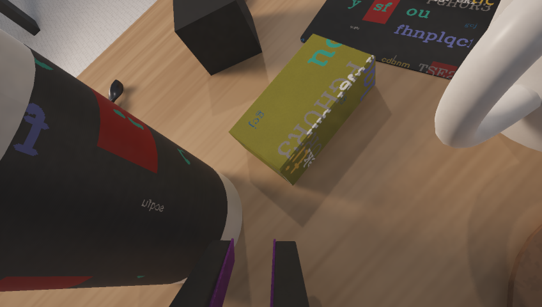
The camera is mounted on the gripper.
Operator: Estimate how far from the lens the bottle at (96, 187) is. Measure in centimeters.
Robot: 6.0
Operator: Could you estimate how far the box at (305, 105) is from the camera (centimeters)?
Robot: 11.4
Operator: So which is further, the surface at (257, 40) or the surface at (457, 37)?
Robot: surface at (257, 40)
